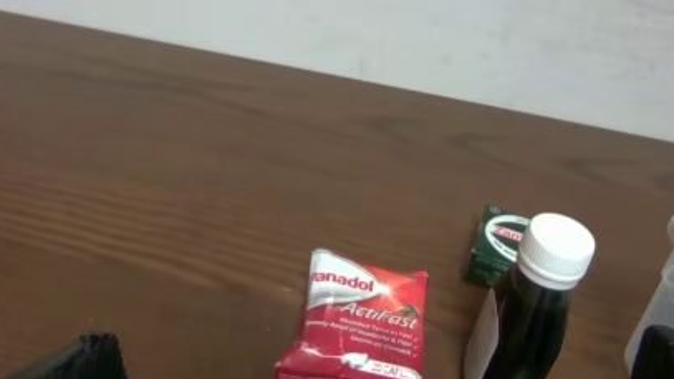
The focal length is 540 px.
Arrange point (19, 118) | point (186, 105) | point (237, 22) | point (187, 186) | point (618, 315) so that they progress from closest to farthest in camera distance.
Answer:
point (618, 315) < point (187, 186) < point (19, 118) < point (186, 105) < point (237, 22)

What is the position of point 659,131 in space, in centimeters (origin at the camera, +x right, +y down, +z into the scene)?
(36.7, -6.6, 58.6)

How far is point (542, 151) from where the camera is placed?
53.4 cm

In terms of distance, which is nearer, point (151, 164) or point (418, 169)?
point (151, 164)

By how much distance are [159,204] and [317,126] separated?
0.18 meters

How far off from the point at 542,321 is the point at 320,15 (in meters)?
0.44

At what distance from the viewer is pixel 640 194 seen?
0.49 m

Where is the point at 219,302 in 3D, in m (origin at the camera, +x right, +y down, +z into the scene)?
(-0.069, 0.066, 0.324)

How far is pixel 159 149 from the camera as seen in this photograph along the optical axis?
45.1 cm

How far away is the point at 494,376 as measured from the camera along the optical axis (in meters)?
0.26

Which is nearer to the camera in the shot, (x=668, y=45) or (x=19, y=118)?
(x=19, y=118)

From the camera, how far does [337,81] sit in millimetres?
608

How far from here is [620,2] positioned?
1.701ft

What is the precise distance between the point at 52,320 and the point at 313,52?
1.329 feet

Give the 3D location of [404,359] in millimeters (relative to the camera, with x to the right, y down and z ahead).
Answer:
(33, 81, 260)

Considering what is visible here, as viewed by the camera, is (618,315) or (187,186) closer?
(618,315)

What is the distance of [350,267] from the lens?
1.000 feet

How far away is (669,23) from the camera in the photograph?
52.0 cm

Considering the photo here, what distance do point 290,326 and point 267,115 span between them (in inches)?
10.27

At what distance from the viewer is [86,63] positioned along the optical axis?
566 mm

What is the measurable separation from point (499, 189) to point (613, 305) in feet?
0.46

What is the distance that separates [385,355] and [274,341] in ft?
0.24

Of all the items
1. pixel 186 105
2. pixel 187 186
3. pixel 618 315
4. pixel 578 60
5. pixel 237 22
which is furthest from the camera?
pixel 237 22
